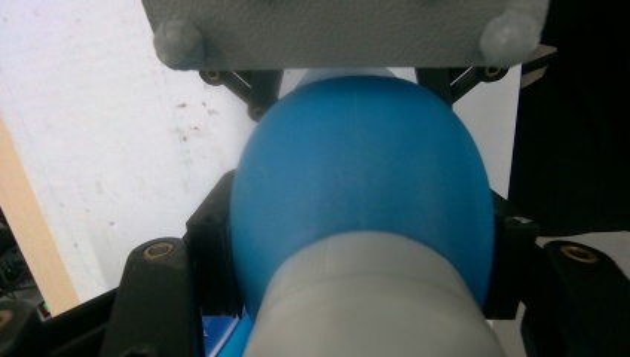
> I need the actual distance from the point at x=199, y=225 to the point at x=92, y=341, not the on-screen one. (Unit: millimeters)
30 mm.
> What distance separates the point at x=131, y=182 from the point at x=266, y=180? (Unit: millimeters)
321 mm.
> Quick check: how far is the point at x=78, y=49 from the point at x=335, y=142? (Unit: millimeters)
338 mm.
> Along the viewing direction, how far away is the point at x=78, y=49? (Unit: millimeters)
297 mm.
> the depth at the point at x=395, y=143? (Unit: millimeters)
69 mm.
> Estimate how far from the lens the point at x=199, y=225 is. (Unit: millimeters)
76 mm.
